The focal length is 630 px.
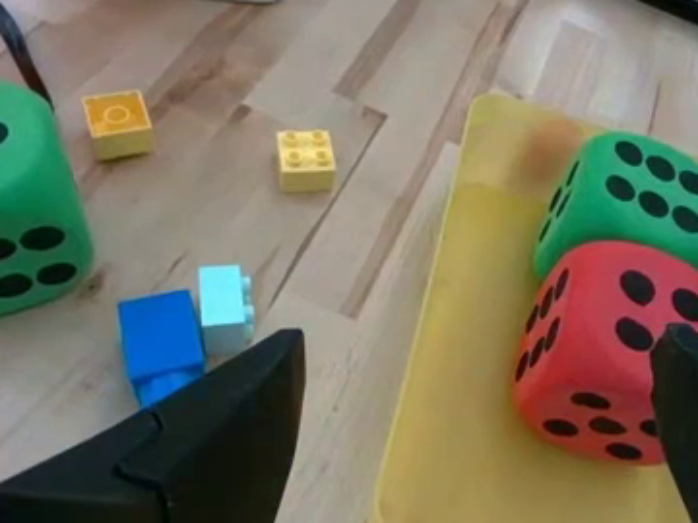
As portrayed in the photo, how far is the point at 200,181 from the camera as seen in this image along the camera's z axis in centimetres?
37.9

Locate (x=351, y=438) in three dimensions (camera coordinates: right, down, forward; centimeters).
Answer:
(0.2, 8.5, 30.7)

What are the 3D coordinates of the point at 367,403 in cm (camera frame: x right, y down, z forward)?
(1.0, 7.1, 31.8)

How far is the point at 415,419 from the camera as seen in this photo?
31.5 centimetres

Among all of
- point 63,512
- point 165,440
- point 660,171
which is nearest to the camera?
point 63,512

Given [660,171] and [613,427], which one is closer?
[613,427]

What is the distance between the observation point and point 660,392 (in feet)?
0.311

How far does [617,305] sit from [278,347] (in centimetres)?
21.2

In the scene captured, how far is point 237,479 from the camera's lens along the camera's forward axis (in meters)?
0.080

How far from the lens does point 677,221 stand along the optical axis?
30.1 cm

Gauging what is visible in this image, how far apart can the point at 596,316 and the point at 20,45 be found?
38.0 centimetres

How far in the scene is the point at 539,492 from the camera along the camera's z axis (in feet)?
0.990

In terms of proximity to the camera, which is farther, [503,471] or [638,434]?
[503,471]

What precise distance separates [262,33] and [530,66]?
0.208 meters

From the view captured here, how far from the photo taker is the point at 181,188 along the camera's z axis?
37.4 centimetres

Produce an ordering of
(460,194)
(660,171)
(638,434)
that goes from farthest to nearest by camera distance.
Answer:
1. (460,194)
2. (660,171)
3. (638,434)

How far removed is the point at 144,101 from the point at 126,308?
0.168m

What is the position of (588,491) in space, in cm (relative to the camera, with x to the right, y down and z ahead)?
(12.0, 11.5, 30.5)

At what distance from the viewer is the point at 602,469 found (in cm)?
31.1

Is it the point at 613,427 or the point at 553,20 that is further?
the point at 553,20

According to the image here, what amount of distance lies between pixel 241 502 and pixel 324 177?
306 mm

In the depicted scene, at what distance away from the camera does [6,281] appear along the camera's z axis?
0.974 feet

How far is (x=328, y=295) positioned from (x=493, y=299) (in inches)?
3.75
